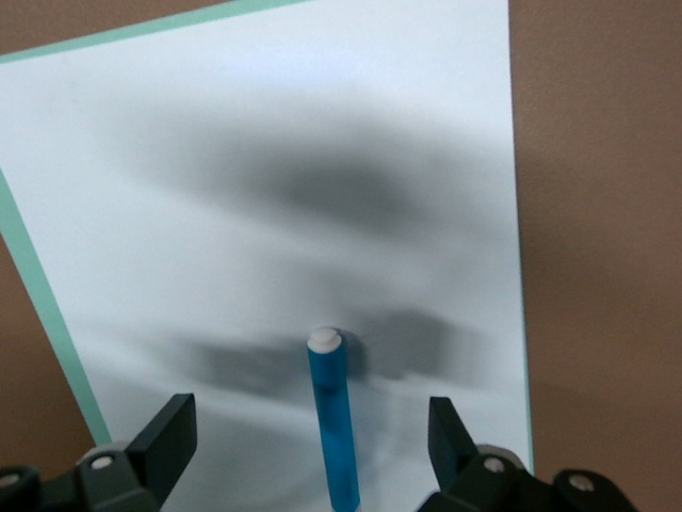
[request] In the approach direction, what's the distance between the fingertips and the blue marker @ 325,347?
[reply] 0.020 m.
